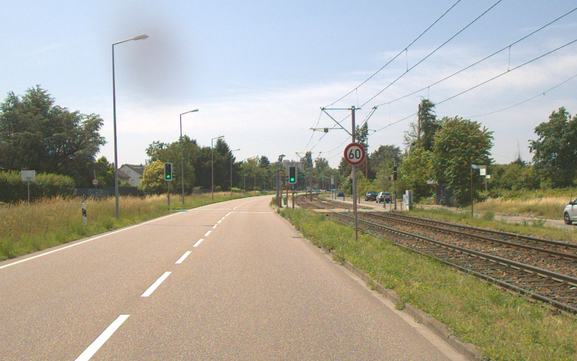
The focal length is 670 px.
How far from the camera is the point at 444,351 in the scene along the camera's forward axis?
629cm

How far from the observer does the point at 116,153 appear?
31.8 m

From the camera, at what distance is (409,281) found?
9.77 meters

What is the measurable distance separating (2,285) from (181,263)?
402cm

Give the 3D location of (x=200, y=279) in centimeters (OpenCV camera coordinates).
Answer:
(-148, 159, 1113)

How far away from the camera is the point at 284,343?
21.6 ft

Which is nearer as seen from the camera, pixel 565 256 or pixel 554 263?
pixel 554 263

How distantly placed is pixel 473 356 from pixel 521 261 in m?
10.2

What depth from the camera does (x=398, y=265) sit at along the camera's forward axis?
11.4 meters

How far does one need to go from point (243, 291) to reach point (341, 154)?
903 cm

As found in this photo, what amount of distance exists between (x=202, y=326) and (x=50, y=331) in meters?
1.60

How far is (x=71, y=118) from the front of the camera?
7294 cm

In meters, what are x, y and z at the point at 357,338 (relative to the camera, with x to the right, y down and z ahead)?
(0.70, 1.54, 6.79)

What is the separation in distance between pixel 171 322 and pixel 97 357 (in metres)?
1.68

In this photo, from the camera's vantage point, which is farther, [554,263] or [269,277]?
[554,263]

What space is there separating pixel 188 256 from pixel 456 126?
166ft

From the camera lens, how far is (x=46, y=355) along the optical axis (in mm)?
5942

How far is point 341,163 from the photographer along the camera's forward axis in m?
18.3

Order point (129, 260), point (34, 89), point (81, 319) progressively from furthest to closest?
point (34, 89) → point (129, 260) → point (81, 319)

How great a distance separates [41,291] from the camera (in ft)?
32.2

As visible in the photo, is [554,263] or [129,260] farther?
[554,263]

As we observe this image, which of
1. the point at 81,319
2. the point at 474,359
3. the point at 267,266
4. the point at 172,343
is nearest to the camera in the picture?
the point at 474,359

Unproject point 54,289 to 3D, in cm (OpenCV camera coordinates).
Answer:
(-359, 159, 1007)
